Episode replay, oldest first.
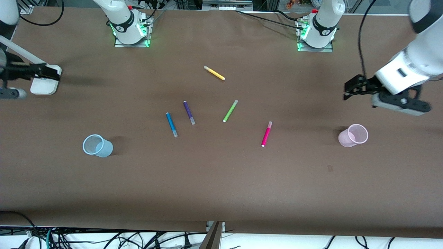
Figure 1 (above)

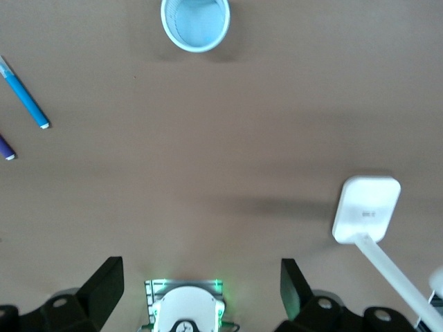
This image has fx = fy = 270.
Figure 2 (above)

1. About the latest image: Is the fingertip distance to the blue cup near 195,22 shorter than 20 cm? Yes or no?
No
